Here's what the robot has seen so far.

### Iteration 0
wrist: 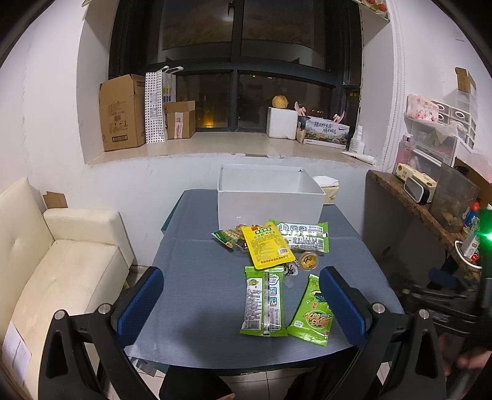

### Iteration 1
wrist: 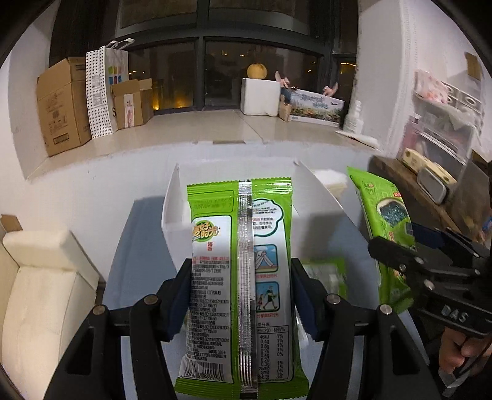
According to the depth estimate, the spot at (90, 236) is 572 mm from the camera.
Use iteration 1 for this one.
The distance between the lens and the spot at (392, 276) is 117 mm.
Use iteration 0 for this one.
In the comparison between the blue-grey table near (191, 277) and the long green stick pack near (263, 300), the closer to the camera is the long green stick pack.
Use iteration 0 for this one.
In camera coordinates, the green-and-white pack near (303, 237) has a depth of 436 mm.
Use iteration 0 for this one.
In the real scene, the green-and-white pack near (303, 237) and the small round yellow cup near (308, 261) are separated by 61 mm, point to point.
